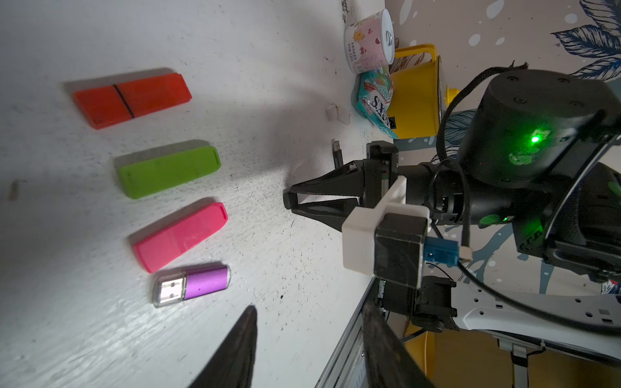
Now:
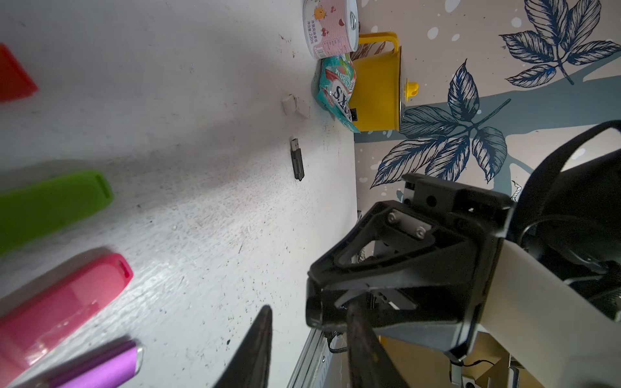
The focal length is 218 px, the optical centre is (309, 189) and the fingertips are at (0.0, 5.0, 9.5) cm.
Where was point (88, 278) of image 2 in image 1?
[207, 212]
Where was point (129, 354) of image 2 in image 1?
[223, 272]
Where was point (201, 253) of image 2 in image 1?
[265, 219]
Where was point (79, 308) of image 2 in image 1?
[202, 229]
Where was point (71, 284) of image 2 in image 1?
[199, 213]
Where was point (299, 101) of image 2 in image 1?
[340, 109]
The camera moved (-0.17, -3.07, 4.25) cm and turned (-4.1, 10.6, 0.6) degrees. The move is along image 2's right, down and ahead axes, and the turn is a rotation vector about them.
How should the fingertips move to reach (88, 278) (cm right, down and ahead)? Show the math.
In image 1: (207, 212)
Lens distortion: small
Corrected for the turn = (207, 212) rotated by (4.1, -10.6, -0.6) degrees = (153, 199)
Shift in y = 199 - 278 = -79 px
Pixels from centre = 199 - 189 = 10 px
Depth = (focal length * move down - pixels from centre * move ahead) / shift = (218 * (-3.07) - 10 * 4.25) / (-79) = (-669.26 - 42.5) / (-79) = -711.76 / (-79) = 9.0 cm
Right of the camera ~ -9.1 cm
Down from the camera ~ 3.4 cm
Offset = (right, down, depth) - fingertips = (-9.1, 3.4, 9.0) - (0.0, 5.0, 9.5) = (-9.1, -1.6, -0.5) cm
Is that point where the fingertips would close? no
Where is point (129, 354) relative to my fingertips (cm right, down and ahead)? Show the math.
In image 1: (223, 272)
Lens distortion: small
Corrected for the turn = (223, 272) rotated by (4.1, -10.6, -0.6) degrees = (176, 263)
Shift in y = 263 - 354 = -91 px
Pixels from centre = 263 - 189 = 74 px
Depth = (focal length * move down - pixels from centre * move ahead) / shift = (218 * (-3.07) - 74 * 4.25) / (-91) = (-669.26 - 314.5) / (-91) = -983.76 / (-91) = 10.8 cm
Right of the camera ~ -8.9 cm
Down from the camera ~ 7.7 cm
Offset = (right, down, depth) - fingertips = (-8.9, 7.7, 10.8) - (0.0, 5.0, 9.5) = (-8.9, 2.7, 1.3) cm
Is that point where the fingertips would close? no
